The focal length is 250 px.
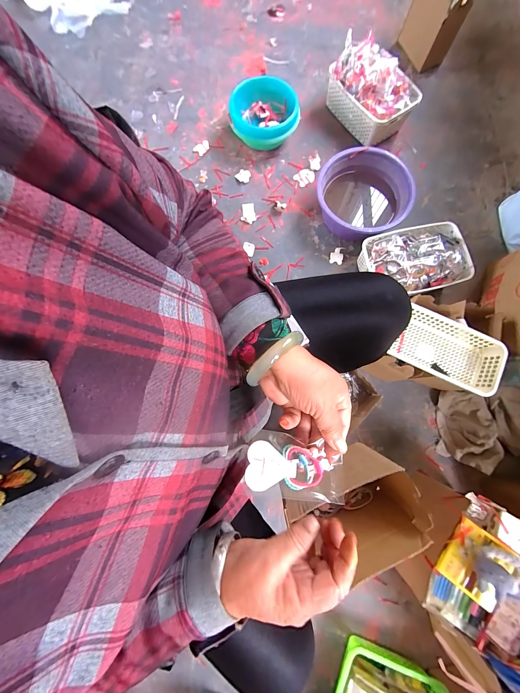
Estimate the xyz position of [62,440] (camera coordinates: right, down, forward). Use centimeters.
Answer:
(-9.3, 4.4, 11.8)

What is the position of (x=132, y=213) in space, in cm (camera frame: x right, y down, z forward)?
(-7.9, -8.2, 15.5)

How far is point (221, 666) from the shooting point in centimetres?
33.4

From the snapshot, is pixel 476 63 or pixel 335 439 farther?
pixel 476 63

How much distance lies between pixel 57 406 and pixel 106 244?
93 millimetres

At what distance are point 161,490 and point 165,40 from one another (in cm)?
171.1

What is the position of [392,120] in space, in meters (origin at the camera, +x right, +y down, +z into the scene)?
(0.429, -0.732, 0.813)

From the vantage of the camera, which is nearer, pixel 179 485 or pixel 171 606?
pixel 179 485

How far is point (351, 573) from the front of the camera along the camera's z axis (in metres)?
0.214

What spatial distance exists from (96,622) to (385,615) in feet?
2.749

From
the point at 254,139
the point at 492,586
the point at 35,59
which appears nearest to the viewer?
the point at 35,59

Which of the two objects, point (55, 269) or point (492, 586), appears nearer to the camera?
point (55, 269)

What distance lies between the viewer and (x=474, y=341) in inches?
22.50

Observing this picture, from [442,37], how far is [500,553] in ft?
4.981

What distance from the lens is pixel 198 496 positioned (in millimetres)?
228

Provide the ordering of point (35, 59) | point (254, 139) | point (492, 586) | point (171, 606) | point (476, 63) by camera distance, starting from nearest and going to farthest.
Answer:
point (35, 59) → point (171, 606) → point (492, 586) → point (254, 139) → point (476, 63)

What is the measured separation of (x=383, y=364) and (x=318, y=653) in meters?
0.762

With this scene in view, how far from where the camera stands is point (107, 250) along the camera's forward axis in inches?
5.85

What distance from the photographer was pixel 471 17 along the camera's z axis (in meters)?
0.875

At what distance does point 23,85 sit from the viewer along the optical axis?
11.8 centimetres

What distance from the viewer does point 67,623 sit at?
0.515 feet

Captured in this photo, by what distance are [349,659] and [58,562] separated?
84.2cm

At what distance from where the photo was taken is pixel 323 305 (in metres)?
0.405
